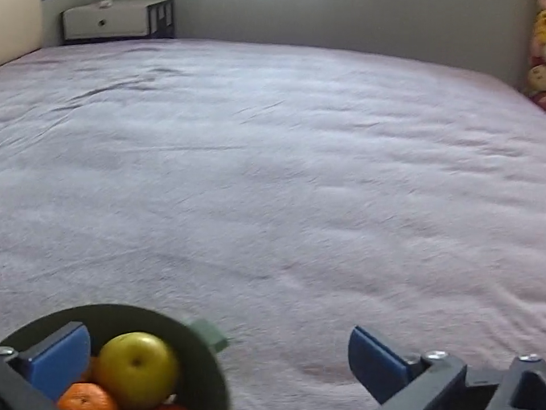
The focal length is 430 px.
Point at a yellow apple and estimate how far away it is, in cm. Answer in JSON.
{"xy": [139, 368], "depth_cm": 27.9}
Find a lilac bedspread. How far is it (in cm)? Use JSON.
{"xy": [284, 186], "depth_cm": 62.1}
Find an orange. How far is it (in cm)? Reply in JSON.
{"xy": [87, 408], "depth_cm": 24.8}
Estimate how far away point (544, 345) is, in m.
0.343
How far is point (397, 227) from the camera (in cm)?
52.7
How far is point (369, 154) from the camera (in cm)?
70.8
